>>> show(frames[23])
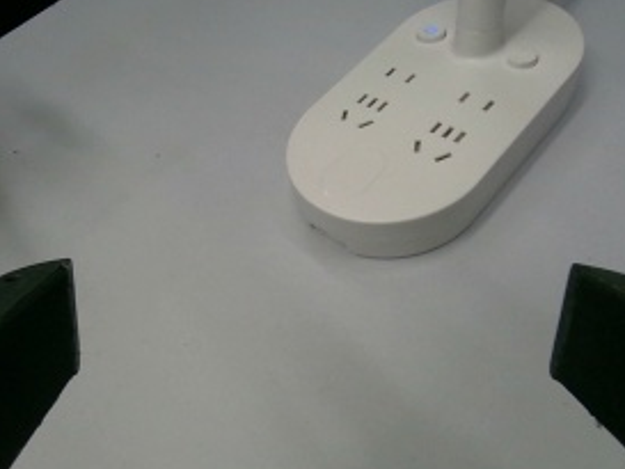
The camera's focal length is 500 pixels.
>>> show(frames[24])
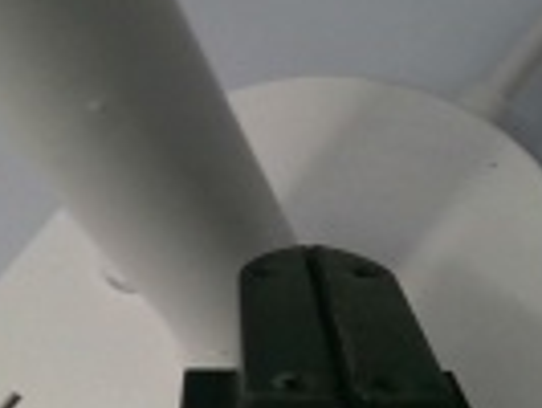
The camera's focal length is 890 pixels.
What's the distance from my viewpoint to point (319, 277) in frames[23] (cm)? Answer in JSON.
{"answer_cm": 24.4}
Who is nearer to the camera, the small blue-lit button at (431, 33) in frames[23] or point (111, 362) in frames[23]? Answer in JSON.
{"answer": "point (111, 362) in frames[23]"}
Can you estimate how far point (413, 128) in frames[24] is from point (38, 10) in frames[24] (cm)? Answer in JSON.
{"answer_cm": 9.0}
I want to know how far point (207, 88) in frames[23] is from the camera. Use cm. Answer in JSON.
{"answer_cm": 34.8}
